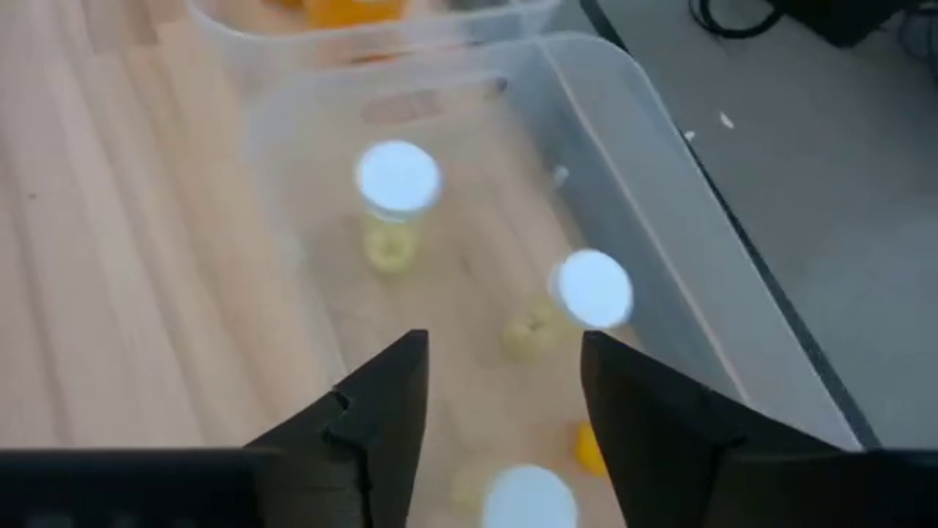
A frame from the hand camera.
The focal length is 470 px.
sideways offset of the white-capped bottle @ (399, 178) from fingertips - Left 3 cm.
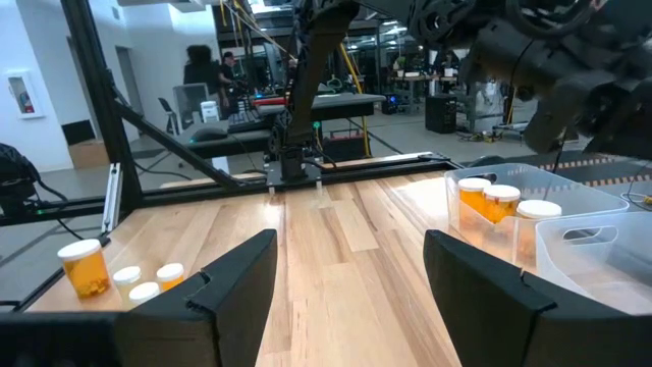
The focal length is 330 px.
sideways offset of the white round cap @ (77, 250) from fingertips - Left 32 cm.
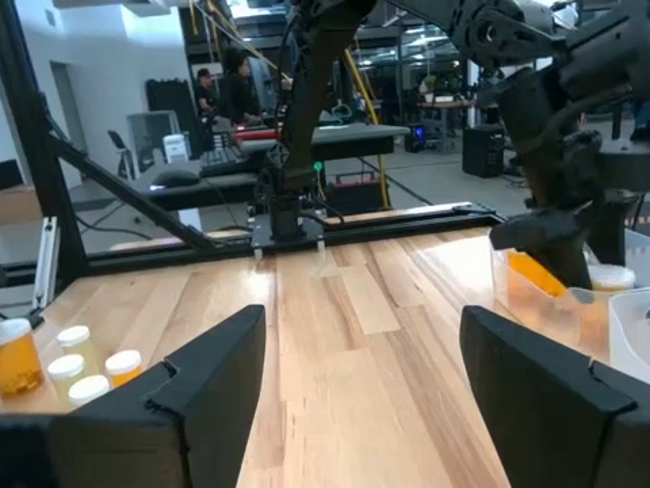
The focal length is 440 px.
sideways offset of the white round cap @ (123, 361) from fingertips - Left 18 cm.
